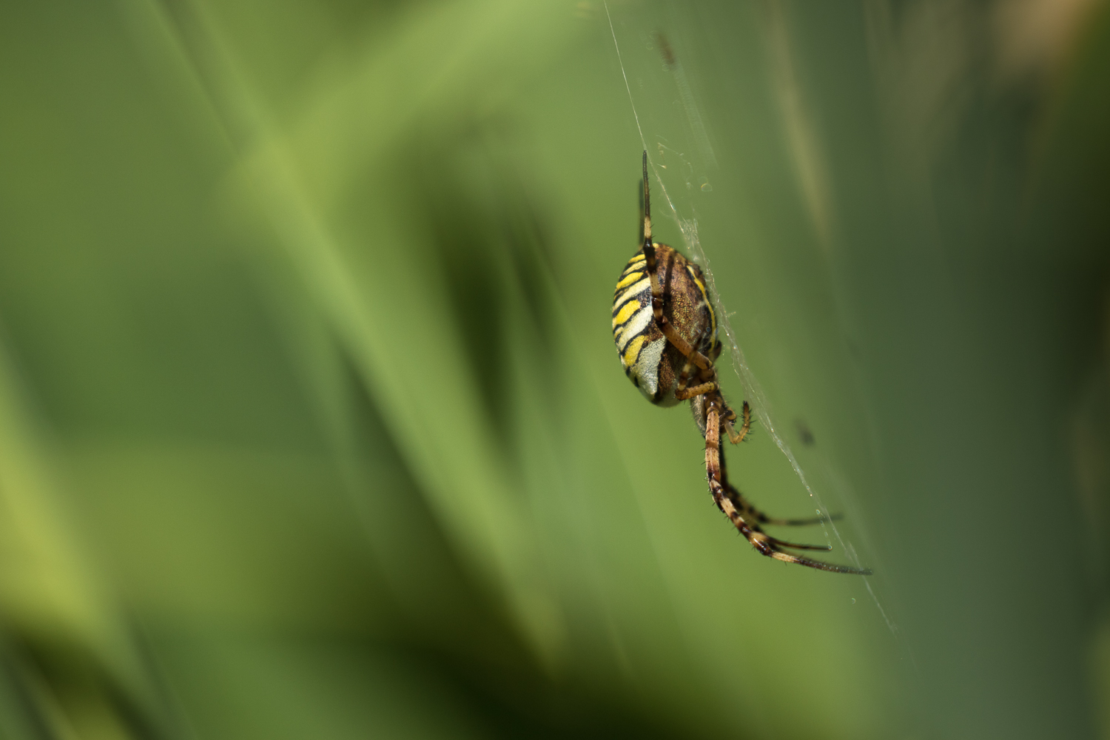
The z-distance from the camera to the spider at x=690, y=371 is 7cm.
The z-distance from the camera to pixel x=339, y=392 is 5cm.
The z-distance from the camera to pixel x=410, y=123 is 6cm.
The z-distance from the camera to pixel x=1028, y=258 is 5cm.
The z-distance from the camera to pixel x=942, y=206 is 5cm.
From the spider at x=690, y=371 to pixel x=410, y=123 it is 3cm.
